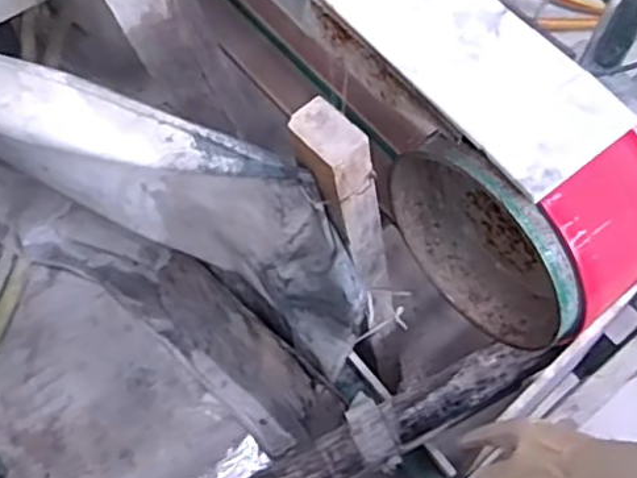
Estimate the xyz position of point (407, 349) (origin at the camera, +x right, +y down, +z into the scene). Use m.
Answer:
(0.169, 0.205, 1.383)

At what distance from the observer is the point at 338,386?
1138 millimetres

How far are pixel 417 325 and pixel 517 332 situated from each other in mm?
545

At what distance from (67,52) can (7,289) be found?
0.514 meters

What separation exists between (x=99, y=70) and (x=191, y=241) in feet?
2.184

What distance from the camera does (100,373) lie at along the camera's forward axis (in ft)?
4.349

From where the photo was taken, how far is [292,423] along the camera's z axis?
4.193 ft

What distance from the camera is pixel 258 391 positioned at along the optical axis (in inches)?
50.76

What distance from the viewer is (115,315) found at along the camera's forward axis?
1.371 metres

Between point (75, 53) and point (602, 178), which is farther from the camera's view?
point (75, 53)

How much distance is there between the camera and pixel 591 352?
1204mm

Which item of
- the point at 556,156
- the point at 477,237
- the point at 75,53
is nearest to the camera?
the point at 556,156

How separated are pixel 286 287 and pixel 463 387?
0.863 feet

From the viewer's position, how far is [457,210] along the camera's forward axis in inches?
36.38

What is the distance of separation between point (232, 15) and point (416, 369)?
0.707 metres

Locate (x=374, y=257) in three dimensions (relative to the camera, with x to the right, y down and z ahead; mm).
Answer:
(69, 21, 887)

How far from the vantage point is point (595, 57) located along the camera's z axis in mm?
1183

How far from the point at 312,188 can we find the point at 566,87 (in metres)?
0.275

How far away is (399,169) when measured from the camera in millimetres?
854

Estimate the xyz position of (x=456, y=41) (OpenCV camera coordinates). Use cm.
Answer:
(14.3, -20.4, 75.2)

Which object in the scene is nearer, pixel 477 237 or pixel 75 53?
pixel 477 237

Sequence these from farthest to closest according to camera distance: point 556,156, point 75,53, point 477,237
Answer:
1. point 75,53
2. point 477,237
3. point 556,156

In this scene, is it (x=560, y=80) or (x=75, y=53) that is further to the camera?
(x=75, y=53)
